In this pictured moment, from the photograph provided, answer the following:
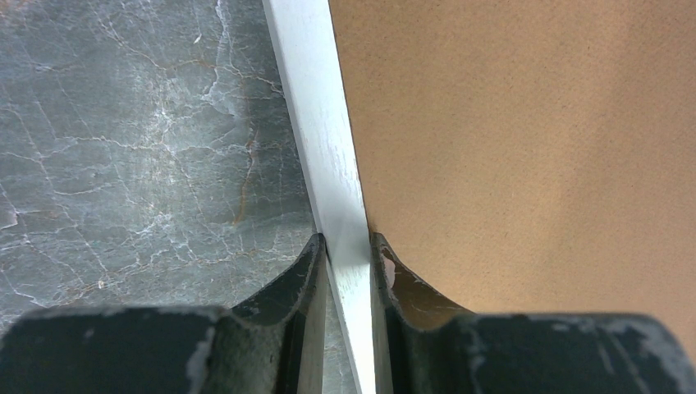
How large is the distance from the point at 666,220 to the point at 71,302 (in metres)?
0.307

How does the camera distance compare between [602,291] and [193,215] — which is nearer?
[193,215]

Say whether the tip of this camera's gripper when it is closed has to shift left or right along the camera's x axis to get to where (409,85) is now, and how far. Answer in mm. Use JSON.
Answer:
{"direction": "right", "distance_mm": 23}

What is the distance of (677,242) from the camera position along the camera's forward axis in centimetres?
21.6

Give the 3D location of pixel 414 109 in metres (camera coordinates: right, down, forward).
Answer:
(0.024, -0.035, 0.141)

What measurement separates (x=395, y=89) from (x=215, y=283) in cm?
11.5

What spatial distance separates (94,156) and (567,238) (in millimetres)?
220

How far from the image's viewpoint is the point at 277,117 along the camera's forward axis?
0.466ft

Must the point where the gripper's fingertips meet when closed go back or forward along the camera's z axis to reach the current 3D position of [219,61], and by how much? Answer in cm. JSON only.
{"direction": "back", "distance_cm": 2.0}

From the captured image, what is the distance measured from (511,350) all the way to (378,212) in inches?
4.81

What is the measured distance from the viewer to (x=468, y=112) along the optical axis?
146mm

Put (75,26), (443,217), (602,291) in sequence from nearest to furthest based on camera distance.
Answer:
(75,26), (443,217), (602,291)

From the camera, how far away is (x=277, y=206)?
0.509ft

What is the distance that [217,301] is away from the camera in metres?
0.163

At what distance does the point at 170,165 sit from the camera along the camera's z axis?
0.450 ft

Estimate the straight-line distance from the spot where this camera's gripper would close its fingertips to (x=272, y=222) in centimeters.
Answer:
3.6

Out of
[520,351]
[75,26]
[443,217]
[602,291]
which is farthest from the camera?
[602,291]

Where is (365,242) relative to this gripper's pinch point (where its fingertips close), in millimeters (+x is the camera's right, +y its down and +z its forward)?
(7, 0, 3)

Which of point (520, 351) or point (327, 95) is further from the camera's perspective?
point (327, 95)

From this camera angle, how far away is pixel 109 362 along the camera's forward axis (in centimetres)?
3.1

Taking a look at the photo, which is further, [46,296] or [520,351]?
[46,296]

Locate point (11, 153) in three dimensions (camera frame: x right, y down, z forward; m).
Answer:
(-0.118, -0.015, 0.121)

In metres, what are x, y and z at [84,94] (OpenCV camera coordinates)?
(-0.093, -0.036, 0.121)

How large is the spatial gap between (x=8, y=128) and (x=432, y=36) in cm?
15.1

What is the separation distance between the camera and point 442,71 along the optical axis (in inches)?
5.43

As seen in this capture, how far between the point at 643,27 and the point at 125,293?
0.253 metres

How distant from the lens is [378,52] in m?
0.130
